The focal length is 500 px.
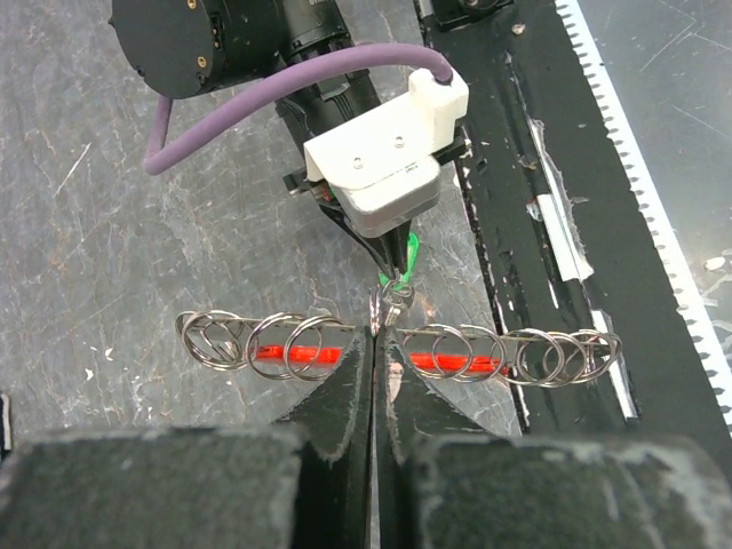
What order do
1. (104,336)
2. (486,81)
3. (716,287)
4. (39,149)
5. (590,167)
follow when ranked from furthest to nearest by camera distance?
1. (39,149)
2. (104,336)
3. (486,81)
4. (590,167)
5. (716,287)

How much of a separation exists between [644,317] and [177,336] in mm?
360

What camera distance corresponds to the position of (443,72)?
0.188 m

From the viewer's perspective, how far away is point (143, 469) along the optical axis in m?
0.033

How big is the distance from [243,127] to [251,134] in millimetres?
13

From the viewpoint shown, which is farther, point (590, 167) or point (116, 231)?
point (116, 231)

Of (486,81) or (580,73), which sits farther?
(486,81)

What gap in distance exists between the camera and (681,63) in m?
0.367

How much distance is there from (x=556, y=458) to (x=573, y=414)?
12.44 inches

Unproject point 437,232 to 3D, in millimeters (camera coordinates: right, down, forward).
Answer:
(56, -32, 384)

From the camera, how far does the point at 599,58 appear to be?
1.277 ft

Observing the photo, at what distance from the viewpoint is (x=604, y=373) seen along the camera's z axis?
31.4 centimetres

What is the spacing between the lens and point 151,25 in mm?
209

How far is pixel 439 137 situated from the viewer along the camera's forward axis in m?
0.203

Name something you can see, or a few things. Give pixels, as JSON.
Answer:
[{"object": "keyring", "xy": [284, 340]}]

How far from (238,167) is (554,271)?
29.6 centimetres

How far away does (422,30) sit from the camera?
45.6cm

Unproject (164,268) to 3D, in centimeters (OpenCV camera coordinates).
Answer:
(-18.3, -0.6, 45.3)
